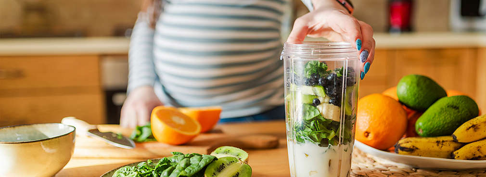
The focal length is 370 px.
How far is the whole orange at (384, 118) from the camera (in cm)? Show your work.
Opposite edges: (381, 93), (381, 150)
Physical size ≈ 8.7 cm
Size in pixels = 150 - 93 = 57 px
Depth = focal length × physical size / size in pixels = 370 × 8.7 / 57 = 56.5 cm
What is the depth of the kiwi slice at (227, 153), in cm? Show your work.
Opposite edges: (211, 152), (248, 158)
Physical size ≈ 5.5 cm
Size in pixels = √((248 - 211)² + (158 - 152)²) = 37 px
Depth = focal length × physical size / size in pixels = 370 × 5.5 / 37 = 55.0 cm
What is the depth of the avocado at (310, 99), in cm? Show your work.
Opposite edges: (302, 96), (317, 97)
Physical size ≈ 1.9 cm
Size in pixels = √((317 - 302)² + (97 - 96)²) = 15 px
Depth = focal length × physical size / size in pixels = 370 × 1.9 / 15 = 46.9 cm
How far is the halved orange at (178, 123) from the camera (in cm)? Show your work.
Opposite edges: (150, 126), (200, 126)
Physical size ≈ 9.3 cm
Size in pixels = 200 - 150 = 50 px
Depth = focal length × physical size / size in pixels = 370 × 9.3 / 50 = 68.8 cm
